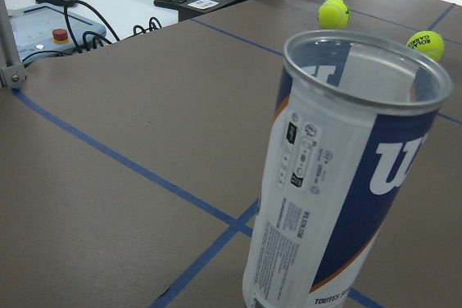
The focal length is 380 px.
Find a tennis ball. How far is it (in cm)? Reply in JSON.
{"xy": [334, 12], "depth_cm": 78.7}
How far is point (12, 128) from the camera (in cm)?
43.8
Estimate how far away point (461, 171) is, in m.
0.486
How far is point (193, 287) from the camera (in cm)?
31.1
